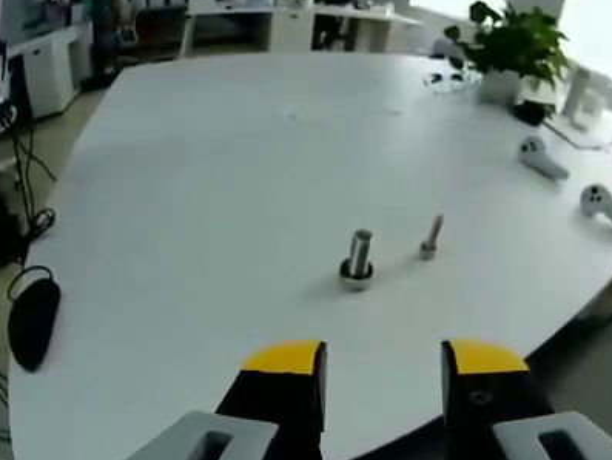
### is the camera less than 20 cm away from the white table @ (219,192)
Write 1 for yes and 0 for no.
0

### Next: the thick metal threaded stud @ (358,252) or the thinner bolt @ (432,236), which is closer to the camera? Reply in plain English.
Of the two, the thick metal threaded stud @ (358,252) and the thinner bolt @ (432,236), the one nearest the camera is the thick metal threaded stud.

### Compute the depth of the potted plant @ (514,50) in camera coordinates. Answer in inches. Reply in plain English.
The potted plant @ (514,50) lies at roughly 28.3 in from the camera.

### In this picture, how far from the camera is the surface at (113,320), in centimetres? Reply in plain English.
The distance from the camera to the surface at (113,320) is 29.7 cm.

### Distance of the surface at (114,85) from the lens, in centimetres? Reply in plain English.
The camera is separated from the surface at (114,85) by 81.3 cm.

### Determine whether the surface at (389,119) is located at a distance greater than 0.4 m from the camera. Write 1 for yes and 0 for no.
1

